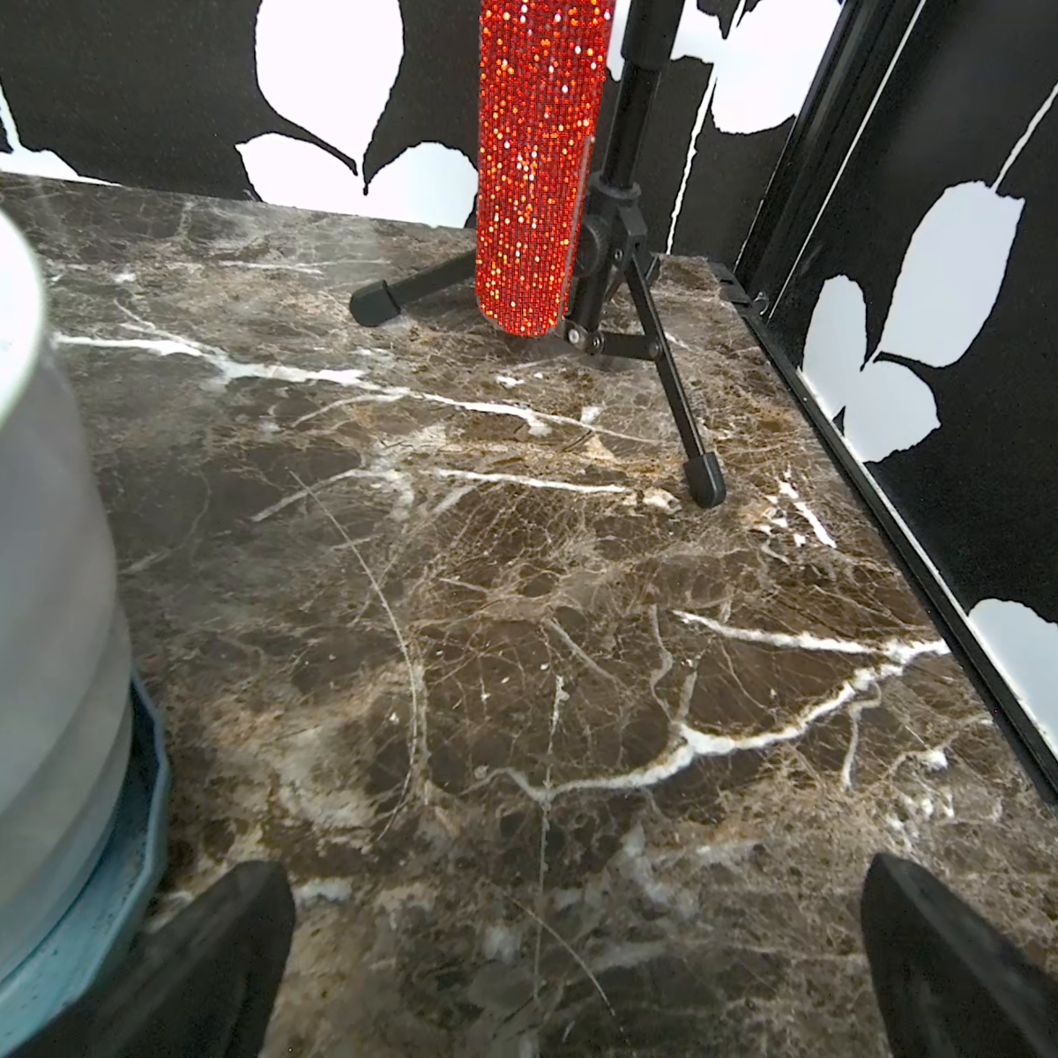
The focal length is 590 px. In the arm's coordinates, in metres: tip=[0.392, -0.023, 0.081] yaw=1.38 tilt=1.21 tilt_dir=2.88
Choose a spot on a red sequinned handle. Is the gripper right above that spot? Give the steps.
Red sequinned handle: at (544, 38)
Where the gripper would land: (520, 967)
Error right in the image ~ -0.022 m (measured in the arm's xy plane; from this camera angle, the point appears right of the landing spot)
Error up in the image ~ 0.179 m
Image right, in the arm's axes = (cos(yaw), sin(yaw)) = (cos(1.38), sin(1.38)) = (0.190, 0.982)
Image up, in the arm's axes = (-sin(yaw), cos(yaw)) = (-0.982, 0.190)
Move = error right * image right + error up * image up = -0.022 * (0.190, 0.982) + 0.179 * (-0.982, 0.190) = (-0.180, 0.012) m
Target = tip + move = (0.392, -0.023) + (-0.180, 0.012) = (0.212, -0.011) m
Length of the move = sqrt((-0.180)**2 + 0.012**2) = 0.180 m
Lined up (within 0.02 m)? 0.180 >= 0.02, so no
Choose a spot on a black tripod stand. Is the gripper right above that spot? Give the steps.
Black tripod stand: at (614, 258)
Where the gripper would land: (520, 967)
Error right in the image ~ 0.018 m
Error up in the image ~ 0.234 m
Image right, in the arm's axes = (cos(yaw), sin(yaw)) = (cos(1.38), sin(1.38)) = (0.190, 0.982)
Image up, in the arm's axes = (-sin(yaw), cos(yaw)) = (-0.982, 0.190)
Move = error right * image right + error up * image up = 0.018 * (0.190, 0.982) + 0.234 * (-0.982, 0.190) = (-0.226, 0.062) m
Target = tip + move = (0.392, -0.023) + (-0.226, 0.062) = (0.166, 0.039) m
Length of the move = sqrt((-0.226)**2 + 0.062**2) = 0.234 m
Lined up (within 0.02 m)? 0.234 >= 0.02, so no
